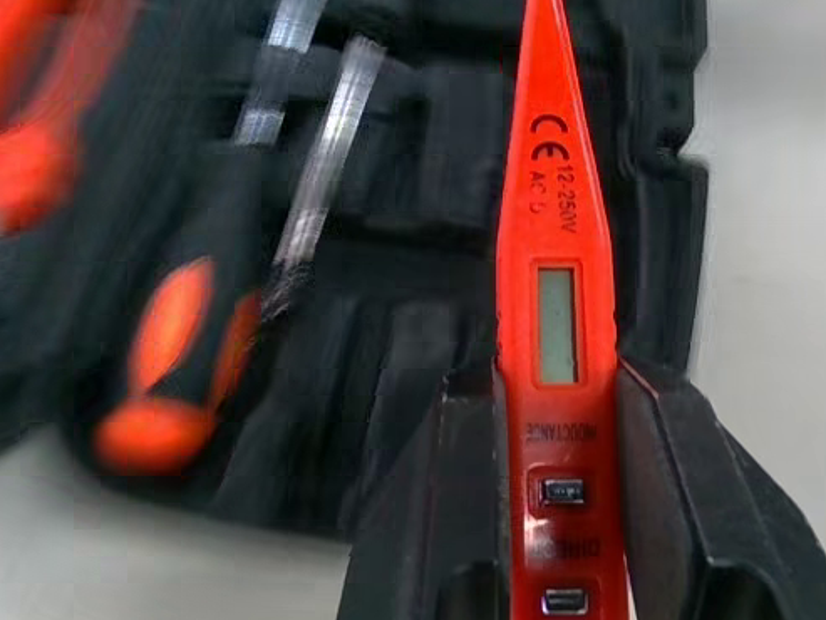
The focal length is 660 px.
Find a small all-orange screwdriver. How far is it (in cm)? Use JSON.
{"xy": [548, 258], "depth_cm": 9.4}
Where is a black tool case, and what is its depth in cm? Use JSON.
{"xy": [386, 275], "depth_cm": 16.0}
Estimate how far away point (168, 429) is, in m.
0.138
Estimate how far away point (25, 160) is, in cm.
15.8
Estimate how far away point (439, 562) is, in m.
0.060
